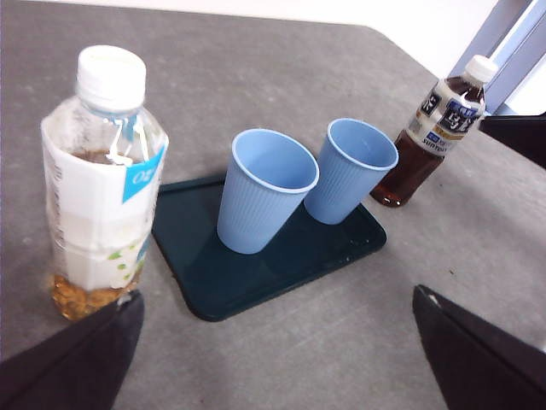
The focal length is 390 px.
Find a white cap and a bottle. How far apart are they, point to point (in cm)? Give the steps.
White cap: pixel (111, 80), depth ≈ 17.7 cm
Bottle: pixel (105, 145), depth ≈ 19.3 cm
Offset in the image plane ≈ 2.9 cm
Depth offset = 19.3 - 17.7 = 1.6 cm
Distance = √(offset in the image plane² + depth offset²) = √(2.9² + 1.6²) = 3.3 cm
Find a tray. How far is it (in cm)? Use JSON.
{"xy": [223, 282], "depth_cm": 36.5}
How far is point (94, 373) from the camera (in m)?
0.096
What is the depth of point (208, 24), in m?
0.741
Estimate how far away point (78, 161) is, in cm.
18.9
